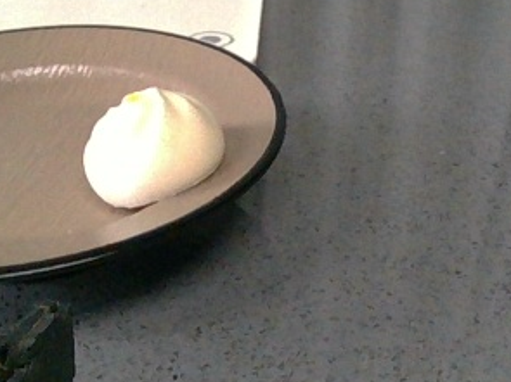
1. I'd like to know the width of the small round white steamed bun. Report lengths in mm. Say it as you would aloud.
fifty-seven millimetres
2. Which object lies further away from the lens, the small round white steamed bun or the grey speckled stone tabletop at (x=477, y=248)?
the grey speckled stone tabletop
